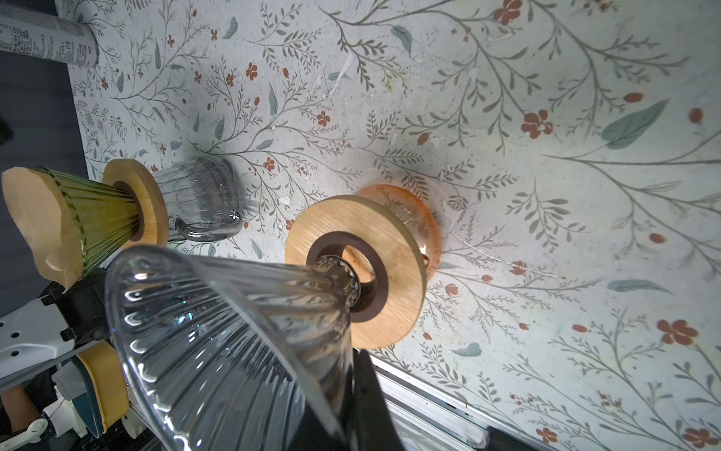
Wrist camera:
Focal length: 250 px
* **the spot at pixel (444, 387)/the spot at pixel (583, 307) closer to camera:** The spot at pixel (583, 307)
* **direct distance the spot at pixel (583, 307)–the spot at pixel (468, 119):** 6.4 inches
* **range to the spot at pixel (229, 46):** 11.4 inches
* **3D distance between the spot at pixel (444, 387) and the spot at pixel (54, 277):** 14.4 inches
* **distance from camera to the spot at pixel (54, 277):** 8.1 inches
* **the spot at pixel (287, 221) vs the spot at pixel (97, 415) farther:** The spot at pixel (97, 415)
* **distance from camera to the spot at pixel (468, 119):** 7.9 inches
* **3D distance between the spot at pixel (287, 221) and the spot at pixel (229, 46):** 7.8 inches
